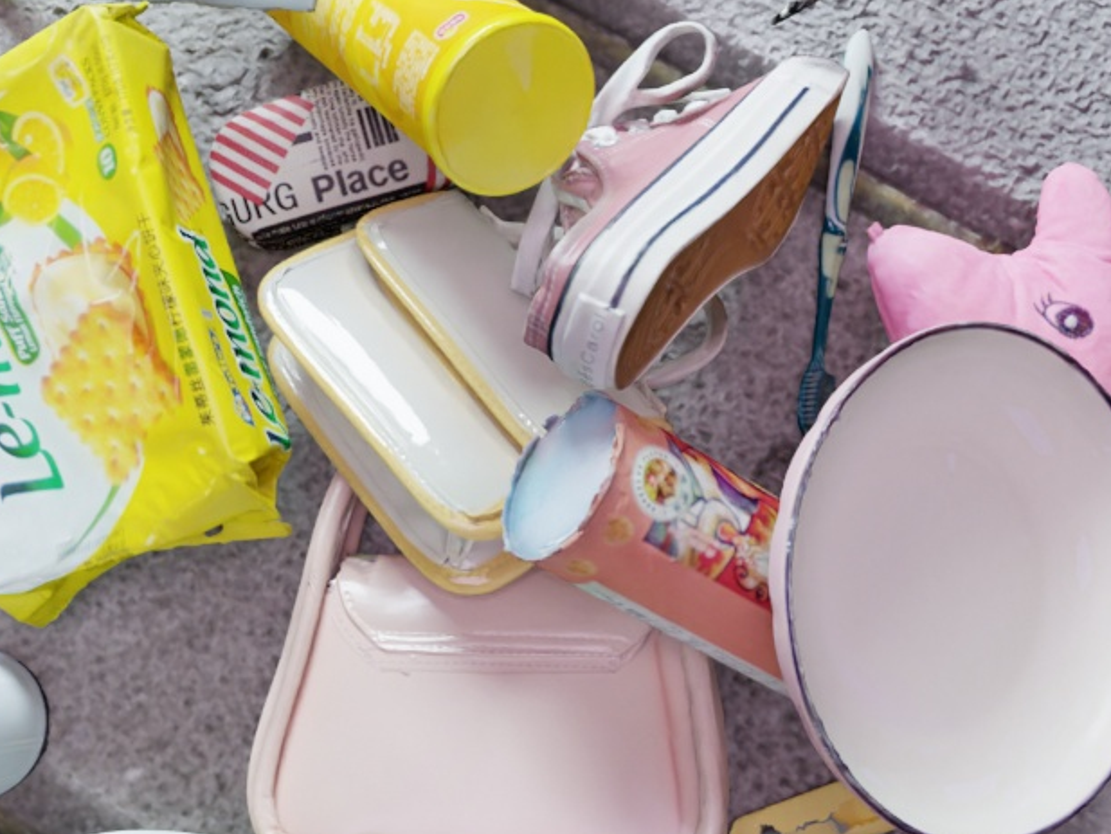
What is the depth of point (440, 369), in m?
0.674
